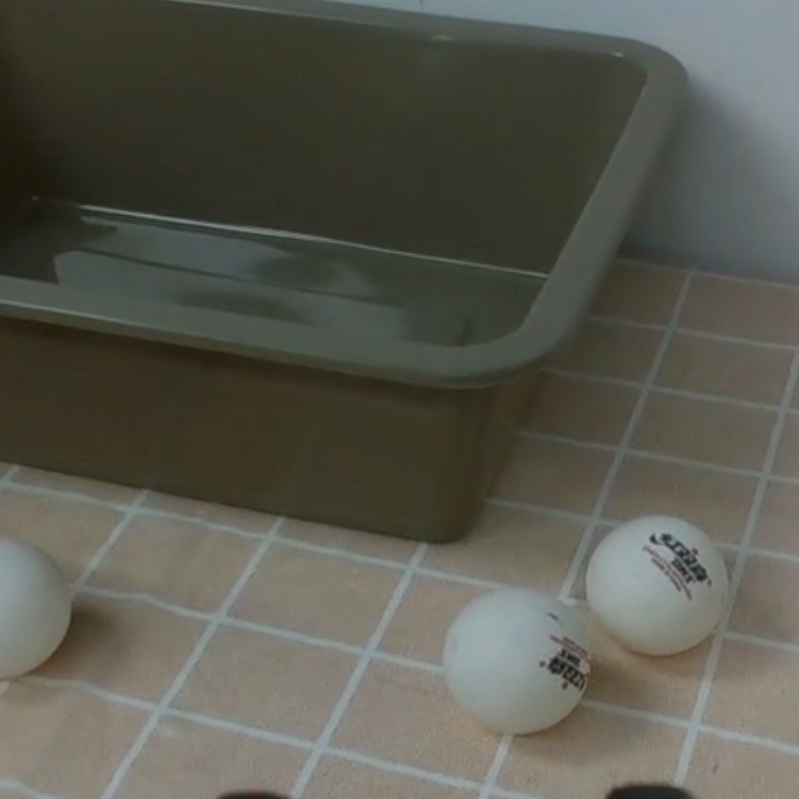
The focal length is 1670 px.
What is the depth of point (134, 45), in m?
0.662
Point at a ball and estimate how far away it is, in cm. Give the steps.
Position in the image: (516, 635)
Endpoints: (444, 662), (590, 662)
Size in pixels = 590 - 444 = 146 px
Real size ≈ 3.9 cm
Depth = focal length * real size / size in pixels = 1670 * 3.9 / 146 = 44.6 cm
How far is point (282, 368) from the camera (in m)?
0.479
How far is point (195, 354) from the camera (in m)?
0.486
